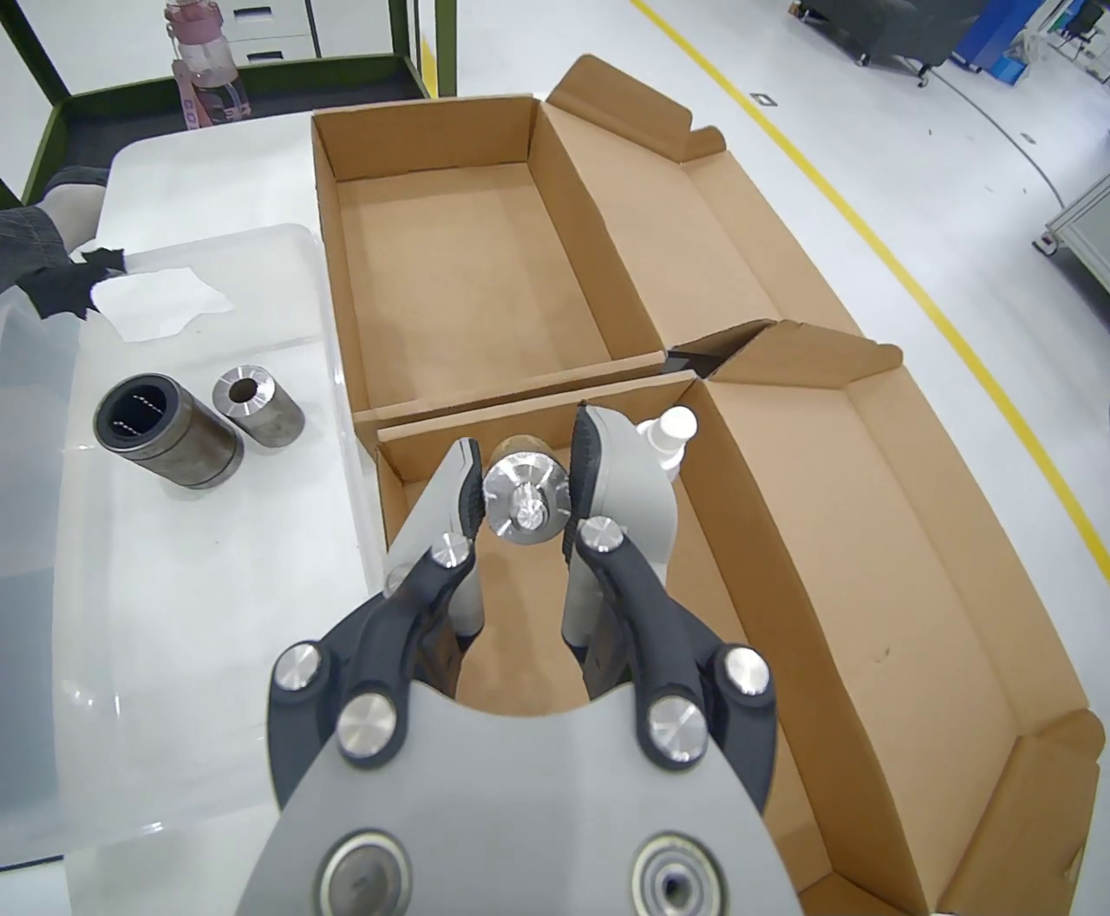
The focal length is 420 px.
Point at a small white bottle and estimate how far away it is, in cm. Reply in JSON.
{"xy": [671, 429], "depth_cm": 17.5}
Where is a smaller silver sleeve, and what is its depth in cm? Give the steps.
Position in the image: (257, 405)
Opposite edges: (239, 427), (280, 386)
Span in pixels = √((280 - 239)² + (427 - 386)²) = 58 px
True span ≈ 3.6 cm
Distance from the camera = focal length · true span / span in pixels = 420 · 3.6 / 58 = 26.1 cm
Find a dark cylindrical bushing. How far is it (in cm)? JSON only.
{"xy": [166, 429], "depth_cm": 22.4}
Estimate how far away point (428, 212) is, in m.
0.402
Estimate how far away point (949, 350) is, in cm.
133.5
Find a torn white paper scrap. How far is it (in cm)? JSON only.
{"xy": [156, 304], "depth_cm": 26.2}
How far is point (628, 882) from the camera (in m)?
0.043
